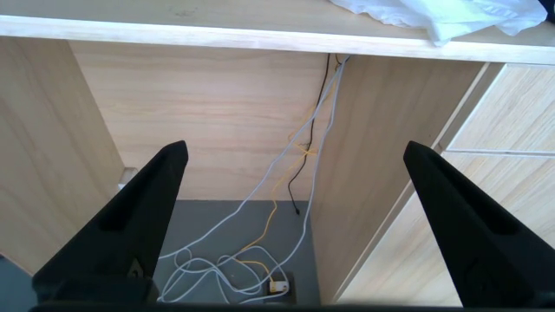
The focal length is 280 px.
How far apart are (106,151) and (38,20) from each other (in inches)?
33.16

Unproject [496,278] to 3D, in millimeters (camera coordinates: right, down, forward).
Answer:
(57, 30, 77)

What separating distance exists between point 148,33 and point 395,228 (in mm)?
502

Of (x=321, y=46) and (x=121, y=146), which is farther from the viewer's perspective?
(x=121, y=146)

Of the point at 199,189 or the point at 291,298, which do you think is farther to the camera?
the point at 199,189

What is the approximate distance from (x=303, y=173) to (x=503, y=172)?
30.99 inches

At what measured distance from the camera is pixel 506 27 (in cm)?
24.5

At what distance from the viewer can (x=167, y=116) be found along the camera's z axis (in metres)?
0.97

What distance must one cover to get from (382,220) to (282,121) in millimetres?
523

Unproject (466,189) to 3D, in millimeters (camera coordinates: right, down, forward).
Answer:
(62, 9, 97)

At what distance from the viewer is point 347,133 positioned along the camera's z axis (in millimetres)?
794

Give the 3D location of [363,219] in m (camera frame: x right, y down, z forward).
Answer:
(0.194, 0.131, 0.670)

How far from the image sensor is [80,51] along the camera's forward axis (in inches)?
31.43

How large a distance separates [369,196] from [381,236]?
0.10m

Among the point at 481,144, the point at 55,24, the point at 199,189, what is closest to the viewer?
the point at 55,24

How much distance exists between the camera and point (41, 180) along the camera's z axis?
2.305 ft

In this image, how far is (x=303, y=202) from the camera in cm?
130.3

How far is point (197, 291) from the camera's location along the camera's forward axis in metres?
1.06

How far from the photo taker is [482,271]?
82 millimetres

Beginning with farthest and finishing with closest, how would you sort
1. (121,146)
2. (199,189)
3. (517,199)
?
(199,189), (121,146), (517,199)

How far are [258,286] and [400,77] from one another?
0.87 meters

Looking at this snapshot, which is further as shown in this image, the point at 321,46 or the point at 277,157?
the point at 277,157

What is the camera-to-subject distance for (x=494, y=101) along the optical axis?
0.32 m
